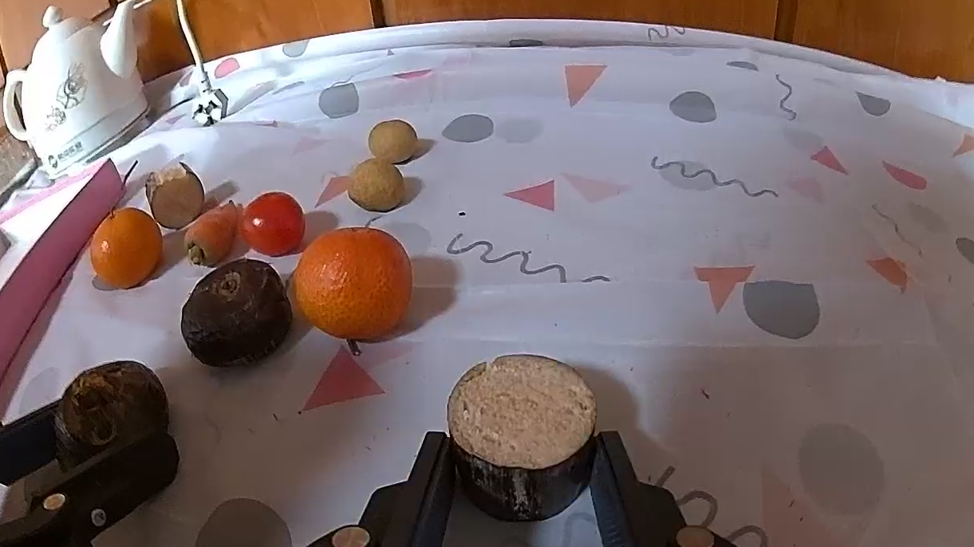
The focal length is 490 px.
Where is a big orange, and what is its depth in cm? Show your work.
Position in the image: (352, 278)
Edges: (352, 228), (352, 339)
Size in pixels = 339 - 228 = 111 px
True size ≈ 3.5 cm
Depth = focal length · true size / size in pixels = 490 · 3.5 / 111 = 15.5 cm
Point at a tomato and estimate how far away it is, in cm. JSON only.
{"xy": [272, 224], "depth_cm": 19.0}
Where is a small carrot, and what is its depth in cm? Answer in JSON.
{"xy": [210, 238], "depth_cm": 18.8}
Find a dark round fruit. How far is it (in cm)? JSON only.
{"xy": [236, 314], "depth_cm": 14.3}
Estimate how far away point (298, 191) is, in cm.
24.1
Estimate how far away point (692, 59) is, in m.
0.355
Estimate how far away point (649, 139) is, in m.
0.263
